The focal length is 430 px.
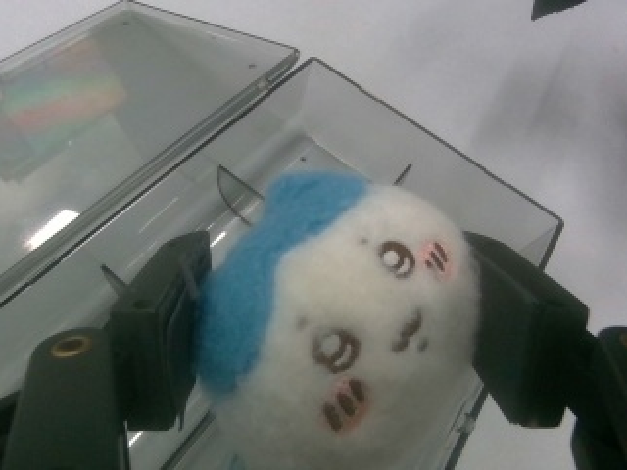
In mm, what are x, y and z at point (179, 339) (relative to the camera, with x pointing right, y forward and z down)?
(-23, 71, 18)

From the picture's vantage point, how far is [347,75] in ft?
0.813

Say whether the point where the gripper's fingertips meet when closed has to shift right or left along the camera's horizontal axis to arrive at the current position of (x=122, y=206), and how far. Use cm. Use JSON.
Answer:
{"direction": "left", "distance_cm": 6.3}

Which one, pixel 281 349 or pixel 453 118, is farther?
pixel 453 118

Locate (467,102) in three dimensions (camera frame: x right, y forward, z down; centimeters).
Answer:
(9.2, 26.0, -8.0)

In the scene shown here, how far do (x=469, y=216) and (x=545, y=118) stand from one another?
0.125 meters

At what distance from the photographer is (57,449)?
44 millimetres

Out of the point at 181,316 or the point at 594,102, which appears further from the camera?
the point at 594,102

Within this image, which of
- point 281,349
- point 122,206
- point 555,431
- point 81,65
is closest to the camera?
point 281,349

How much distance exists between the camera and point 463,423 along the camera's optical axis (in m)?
0.121

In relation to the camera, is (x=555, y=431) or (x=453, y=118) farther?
(x=453, y=118)

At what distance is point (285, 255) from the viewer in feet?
0.221

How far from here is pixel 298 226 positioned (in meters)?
0.072

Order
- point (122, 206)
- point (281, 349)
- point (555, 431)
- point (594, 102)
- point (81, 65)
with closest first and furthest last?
1. point (281, 349)
2. point (122, 206)
3. point (555, 431)
4. point (81, 65)
5. point (594, 102)

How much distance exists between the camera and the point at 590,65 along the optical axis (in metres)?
0.313

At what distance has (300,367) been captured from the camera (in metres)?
0.063

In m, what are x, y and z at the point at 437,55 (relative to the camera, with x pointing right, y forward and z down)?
(0.079, 0.276, -0.115)

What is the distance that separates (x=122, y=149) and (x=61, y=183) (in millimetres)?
30

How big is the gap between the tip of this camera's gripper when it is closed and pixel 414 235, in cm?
4.2

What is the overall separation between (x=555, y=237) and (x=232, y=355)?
0.461 feet

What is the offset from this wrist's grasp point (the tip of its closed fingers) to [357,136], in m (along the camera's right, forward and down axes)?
(0.017, 0.085, -0.052)

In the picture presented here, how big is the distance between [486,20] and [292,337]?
326 mm

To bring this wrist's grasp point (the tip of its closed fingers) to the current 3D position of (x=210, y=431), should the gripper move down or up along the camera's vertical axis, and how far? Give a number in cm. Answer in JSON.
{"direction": "down", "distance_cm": 6.1}

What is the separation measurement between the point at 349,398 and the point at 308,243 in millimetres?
24

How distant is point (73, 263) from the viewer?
12.3cm

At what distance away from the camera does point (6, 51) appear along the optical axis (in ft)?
0.657

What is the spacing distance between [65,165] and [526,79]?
0.917 feet
